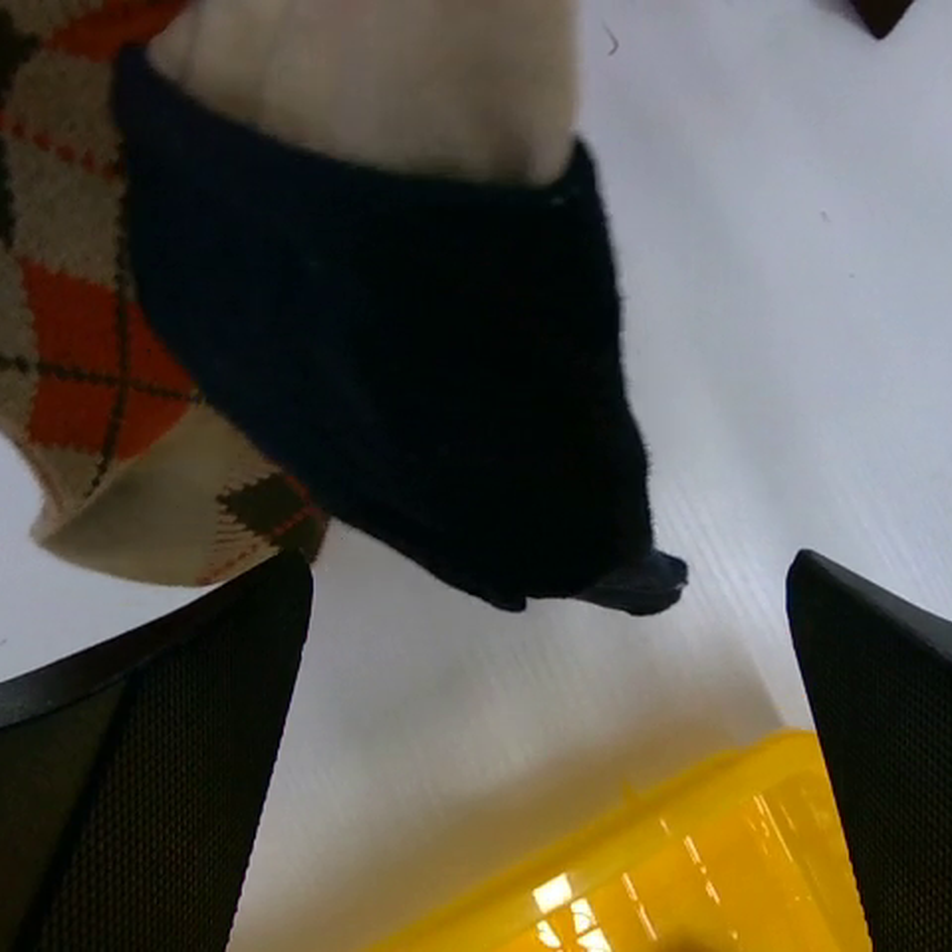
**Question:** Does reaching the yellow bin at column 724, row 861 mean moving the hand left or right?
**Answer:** Right.

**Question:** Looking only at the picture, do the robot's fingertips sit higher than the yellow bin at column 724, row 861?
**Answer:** Yes.

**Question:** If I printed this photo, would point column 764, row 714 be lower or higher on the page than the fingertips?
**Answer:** Lower.

